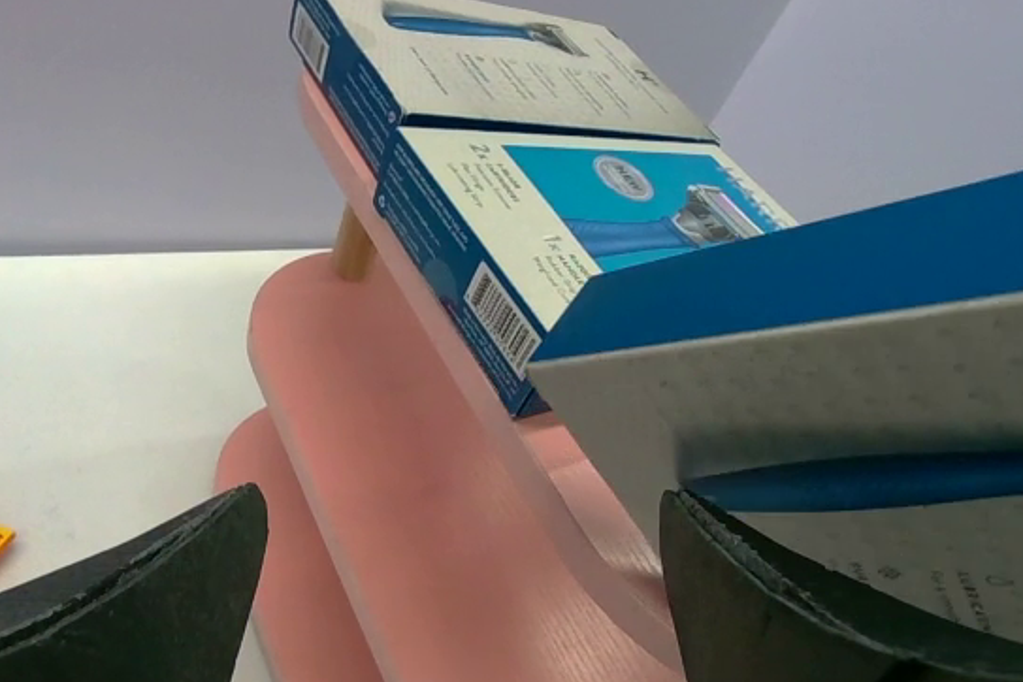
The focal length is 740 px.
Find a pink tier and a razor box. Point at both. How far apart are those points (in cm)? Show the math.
Pink tier: pixel (596, 537), depth ~ 22.4 cm
Razor box: pixel (400, 57), depth ~ 30.1 cm
Gap across the image ~ 19.6 cm
Depth gap = 30.1 - 22.4 = 7.7 cm
Distance = sqrt(gap across the image**2 + depth gap**2) = sqrt(19.6**2 + 7.7**2) = 21.1 cm
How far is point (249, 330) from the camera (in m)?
0.453
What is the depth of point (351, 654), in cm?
51.7
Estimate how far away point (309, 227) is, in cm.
80.2
